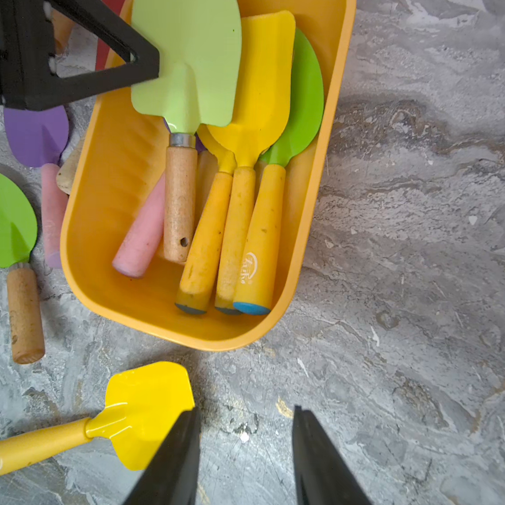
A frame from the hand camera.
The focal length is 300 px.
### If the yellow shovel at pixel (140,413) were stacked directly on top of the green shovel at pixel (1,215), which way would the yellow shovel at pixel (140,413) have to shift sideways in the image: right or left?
left

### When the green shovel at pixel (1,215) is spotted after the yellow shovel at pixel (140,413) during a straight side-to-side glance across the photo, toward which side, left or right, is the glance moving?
left

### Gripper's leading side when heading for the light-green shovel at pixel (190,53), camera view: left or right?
left

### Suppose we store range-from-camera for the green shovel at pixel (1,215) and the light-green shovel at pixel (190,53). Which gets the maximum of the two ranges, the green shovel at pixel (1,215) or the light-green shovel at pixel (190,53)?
the green shovel

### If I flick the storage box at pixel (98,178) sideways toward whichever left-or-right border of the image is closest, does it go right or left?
left

